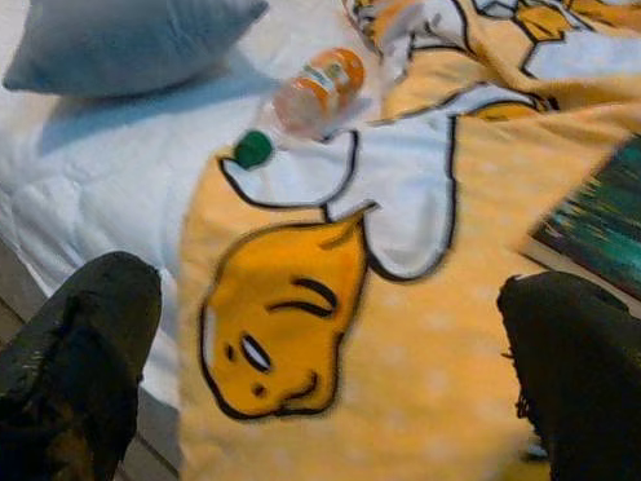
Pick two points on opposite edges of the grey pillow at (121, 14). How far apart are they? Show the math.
Real span ≈ 22.7 cm
Opposite edges: (27, 14), (260, 14)
Span in pixels = 260 − 27 = 233 px
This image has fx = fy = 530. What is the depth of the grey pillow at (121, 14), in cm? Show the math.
Distance from the camera = focal length × real span / span in pixels = 530 × 22.7 / 233 = 51.6 cm
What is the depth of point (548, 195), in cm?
31.5
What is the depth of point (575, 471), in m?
0.08
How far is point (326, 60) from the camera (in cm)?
50.2
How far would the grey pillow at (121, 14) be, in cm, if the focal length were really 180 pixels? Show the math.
Distance from the camera = focal length × real span / span in pixels = 180 × 22.7 / 233 = 17.5 cm
